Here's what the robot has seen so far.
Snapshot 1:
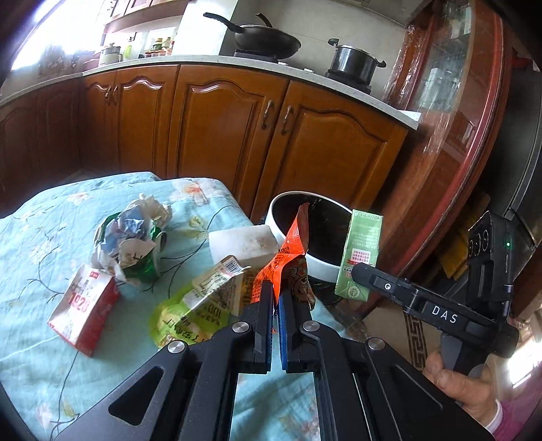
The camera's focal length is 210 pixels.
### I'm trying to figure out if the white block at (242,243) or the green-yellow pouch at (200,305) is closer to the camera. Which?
the green-yellow pouch

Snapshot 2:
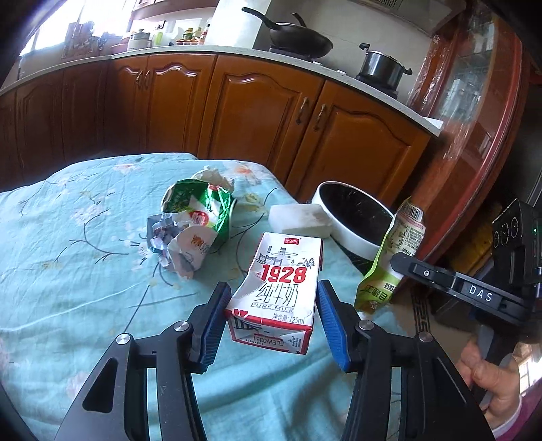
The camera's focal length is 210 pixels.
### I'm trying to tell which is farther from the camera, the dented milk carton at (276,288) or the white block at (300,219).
the white block

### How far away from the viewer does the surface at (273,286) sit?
116 mm

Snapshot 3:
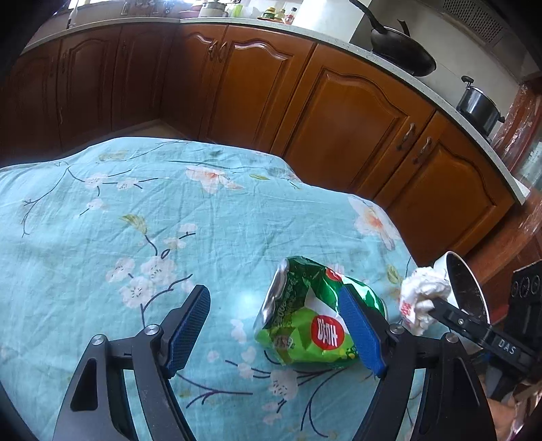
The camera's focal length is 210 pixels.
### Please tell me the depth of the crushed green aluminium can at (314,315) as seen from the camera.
137 mm

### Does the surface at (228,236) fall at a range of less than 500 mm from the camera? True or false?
true

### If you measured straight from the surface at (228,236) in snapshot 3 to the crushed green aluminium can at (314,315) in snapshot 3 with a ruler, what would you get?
114 mm

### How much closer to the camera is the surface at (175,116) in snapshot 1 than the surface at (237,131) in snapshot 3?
182 mm

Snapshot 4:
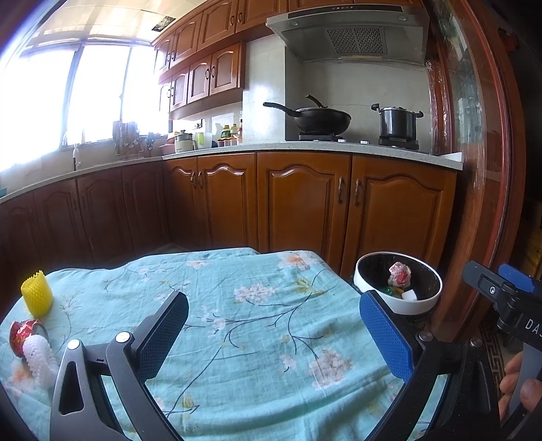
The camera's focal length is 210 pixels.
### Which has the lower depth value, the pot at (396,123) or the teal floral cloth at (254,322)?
the teal floral cloth

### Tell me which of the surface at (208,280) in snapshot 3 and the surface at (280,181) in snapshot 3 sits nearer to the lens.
the surface at (208,280) in snapshot 3

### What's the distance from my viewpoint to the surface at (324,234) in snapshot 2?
325 mm

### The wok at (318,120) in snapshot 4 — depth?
1034 mm

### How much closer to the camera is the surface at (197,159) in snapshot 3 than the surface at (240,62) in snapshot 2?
317 mm

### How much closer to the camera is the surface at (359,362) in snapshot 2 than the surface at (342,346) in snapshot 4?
206 mm

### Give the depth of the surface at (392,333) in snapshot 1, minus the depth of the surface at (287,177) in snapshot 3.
466 mm

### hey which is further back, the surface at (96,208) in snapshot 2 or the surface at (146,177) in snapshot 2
the surface at (146,177) in snapshot 2

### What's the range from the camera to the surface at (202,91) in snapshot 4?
1380 mm

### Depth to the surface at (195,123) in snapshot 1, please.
809 mm

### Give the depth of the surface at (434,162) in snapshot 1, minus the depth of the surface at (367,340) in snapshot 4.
300 mm

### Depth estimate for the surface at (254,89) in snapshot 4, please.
1215 mm

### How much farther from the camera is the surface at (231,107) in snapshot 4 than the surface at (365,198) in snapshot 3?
815 mm

